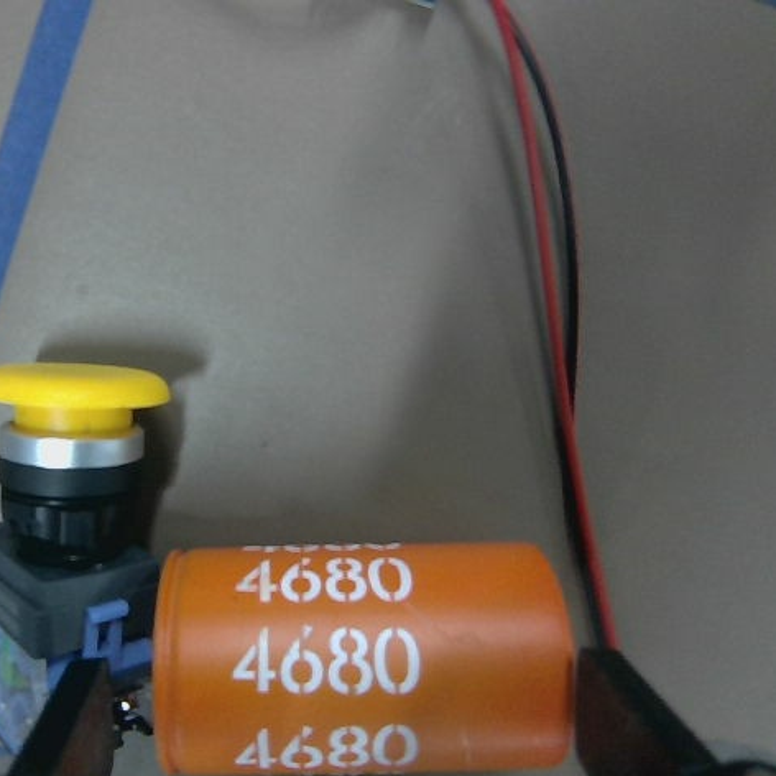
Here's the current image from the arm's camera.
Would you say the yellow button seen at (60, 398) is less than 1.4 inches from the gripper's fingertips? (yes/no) no
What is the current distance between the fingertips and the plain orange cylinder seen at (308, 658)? 1.9 centimetres
